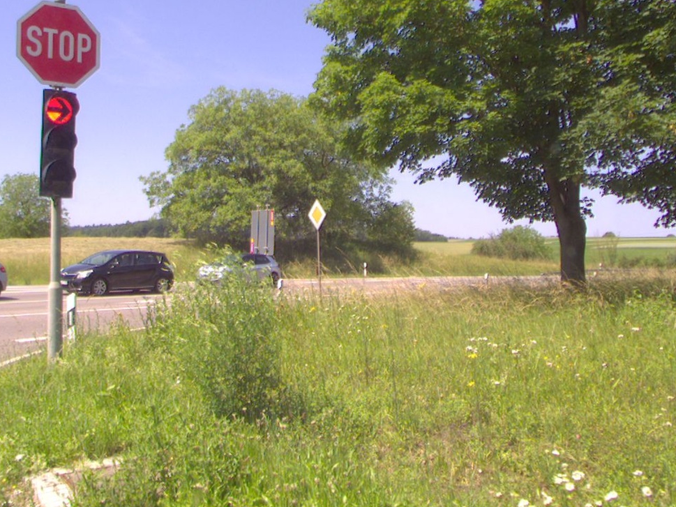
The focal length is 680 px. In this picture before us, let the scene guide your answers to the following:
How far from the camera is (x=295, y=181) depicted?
5063 centimetres

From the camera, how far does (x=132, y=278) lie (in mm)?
24679

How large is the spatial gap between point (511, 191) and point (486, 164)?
2647 mm

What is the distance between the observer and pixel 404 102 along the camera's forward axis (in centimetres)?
1353

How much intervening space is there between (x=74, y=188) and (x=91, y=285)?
16.7 meters

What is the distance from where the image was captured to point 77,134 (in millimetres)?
7270

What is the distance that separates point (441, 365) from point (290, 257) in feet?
145

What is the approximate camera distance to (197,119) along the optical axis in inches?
2036

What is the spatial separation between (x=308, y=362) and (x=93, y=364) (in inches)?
96.5

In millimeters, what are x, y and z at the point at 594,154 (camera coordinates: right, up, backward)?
(4598, 1714, -12605)

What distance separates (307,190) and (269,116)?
23.8 ft

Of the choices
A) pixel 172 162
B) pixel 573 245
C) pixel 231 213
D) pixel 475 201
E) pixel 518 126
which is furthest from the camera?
pixel 172 162

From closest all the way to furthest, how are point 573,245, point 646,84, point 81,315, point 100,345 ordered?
1. point 100,345
2. point 81,315
3. point 646,84
4. point 573,245

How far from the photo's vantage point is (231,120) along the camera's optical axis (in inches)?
2032

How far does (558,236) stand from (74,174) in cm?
1186

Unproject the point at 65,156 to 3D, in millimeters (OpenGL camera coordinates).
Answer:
(-3017, 1032, -7392)

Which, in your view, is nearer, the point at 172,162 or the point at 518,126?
the point at 518,126

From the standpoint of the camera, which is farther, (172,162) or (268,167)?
(172,162)

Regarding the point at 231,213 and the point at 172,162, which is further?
the point at 172,162

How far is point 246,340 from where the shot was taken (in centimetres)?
523

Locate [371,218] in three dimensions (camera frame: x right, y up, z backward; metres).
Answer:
(2.86, 2.97, -60.52)

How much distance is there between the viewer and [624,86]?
12.1 m

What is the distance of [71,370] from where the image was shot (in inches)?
263
